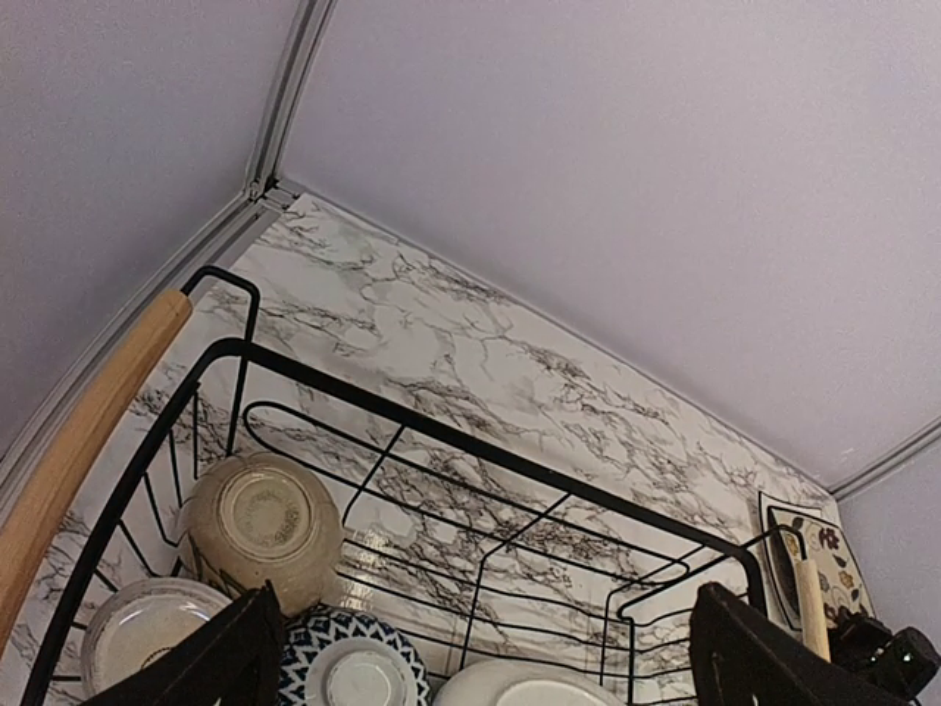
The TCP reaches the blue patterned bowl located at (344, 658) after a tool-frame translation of 0.078m left, 0.166m down and 0.088m forward.
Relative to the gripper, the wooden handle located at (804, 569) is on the right.
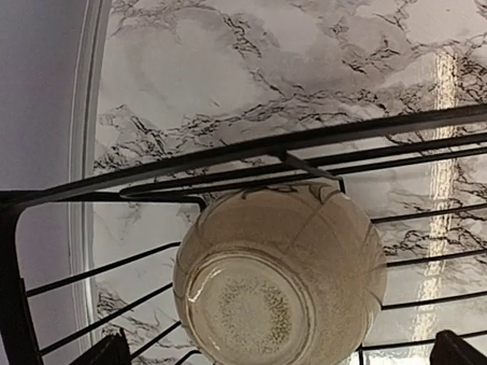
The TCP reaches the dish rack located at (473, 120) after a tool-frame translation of 0.041m right, 0.068m up and 0.005m forward.
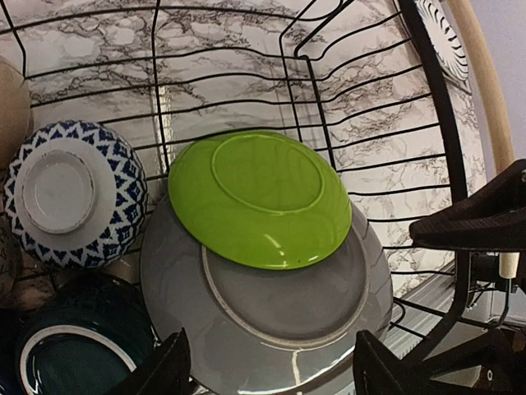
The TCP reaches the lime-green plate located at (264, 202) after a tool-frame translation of 0.004m left, 0.010m up and 0.107m forward.
